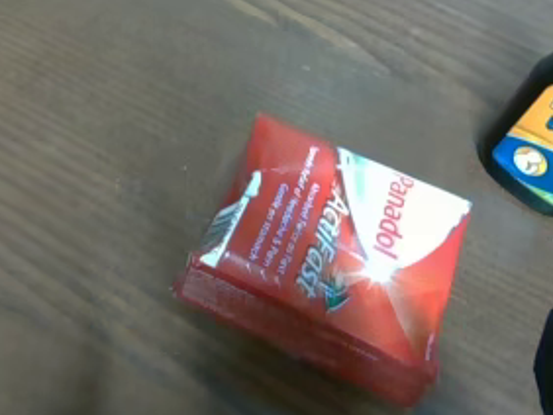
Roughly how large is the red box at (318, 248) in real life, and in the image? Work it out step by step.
Actual span ≈ 7.8 cm
Edge pixels: (224, 204), (444, 308)
Span in pixels = √((444 - 224)² + (308 - 204)²) = 243 px
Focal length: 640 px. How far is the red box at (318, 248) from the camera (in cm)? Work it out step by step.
Depth = focal length · actual span / span in pixels = 640 · 7.8 / 243 = 20.5 cm
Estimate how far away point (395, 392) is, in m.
0.20
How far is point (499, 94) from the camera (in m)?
0.32
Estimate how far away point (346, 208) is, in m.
0.22
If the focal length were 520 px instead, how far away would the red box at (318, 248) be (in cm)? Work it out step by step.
Depth = focal length · actual span / span in pixels = 520 · 7.8 / 243 = 16.7 cm
